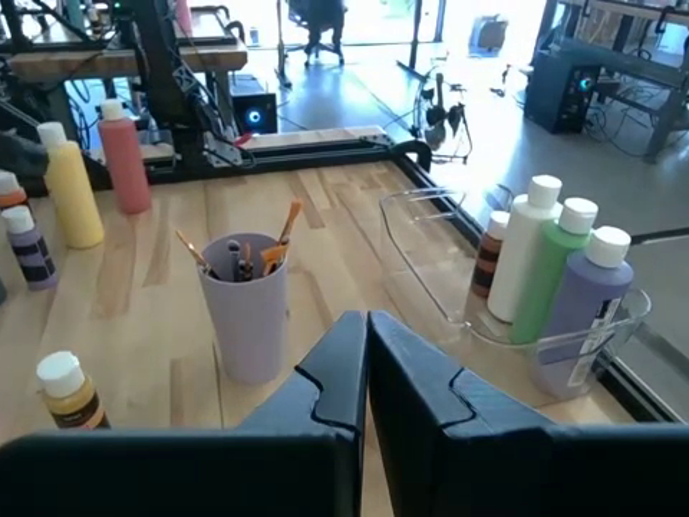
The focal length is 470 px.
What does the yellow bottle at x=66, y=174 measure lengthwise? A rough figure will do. About 17 centimetres
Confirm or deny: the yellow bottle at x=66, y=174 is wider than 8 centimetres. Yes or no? No
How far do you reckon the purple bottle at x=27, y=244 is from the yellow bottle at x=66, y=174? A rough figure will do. About 10 centimetres
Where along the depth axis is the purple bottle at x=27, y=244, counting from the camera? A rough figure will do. About 52 centimetres
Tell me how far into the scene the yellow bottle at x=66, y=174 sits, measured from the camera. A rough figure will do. About 57 centimetres
